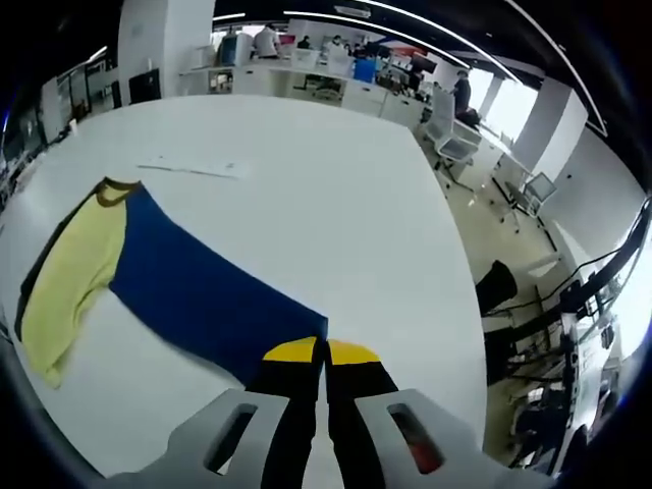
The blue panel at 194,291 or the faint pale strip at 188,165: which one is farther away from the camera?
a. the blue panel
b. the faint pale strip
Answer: b.
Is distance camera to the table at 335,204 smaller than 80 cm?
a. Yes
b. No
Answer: a.
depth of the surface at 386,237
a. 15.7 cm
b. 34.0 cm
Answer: b.
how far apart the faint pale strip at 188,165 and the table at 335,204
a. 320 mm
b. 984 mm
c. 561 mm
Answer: a.
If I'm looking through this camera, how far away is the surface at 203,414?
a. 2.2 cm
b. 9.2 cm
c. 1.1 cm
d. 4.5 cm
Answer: d.
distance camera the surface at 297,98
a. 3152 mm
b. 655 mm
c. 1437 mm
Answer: a.
